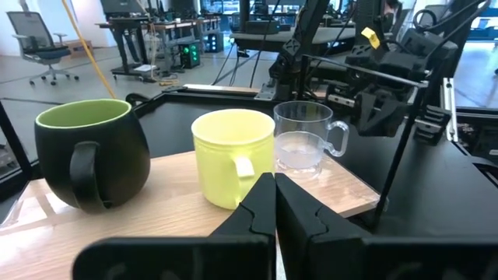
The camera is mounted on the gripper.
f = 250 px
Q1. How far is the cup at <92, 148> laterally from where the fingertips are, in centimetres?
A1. 15.6 centimetres to the left, more or less.

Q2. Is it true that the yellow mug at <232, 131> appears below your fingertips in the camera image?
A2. No.

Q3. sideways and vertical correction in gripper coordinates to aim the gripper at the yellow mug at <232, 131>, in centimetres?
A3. Shift 3.4 centimetres to the left and 3.6 centimetres down.

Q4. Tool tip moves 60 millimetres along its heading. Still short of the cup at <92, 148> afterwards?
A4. yes

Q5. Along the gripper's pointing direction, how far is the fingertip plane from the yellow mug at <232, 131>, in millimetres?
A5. Something like 195 millimetres.

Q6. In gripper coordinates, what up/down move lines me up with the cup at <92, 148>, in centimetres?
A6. In the gripper's own frame, the vertical correction needed to align with the cup at <92, 148> is 2.8 centimetres down.

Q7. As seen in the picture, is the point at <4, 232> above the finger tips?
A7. No.

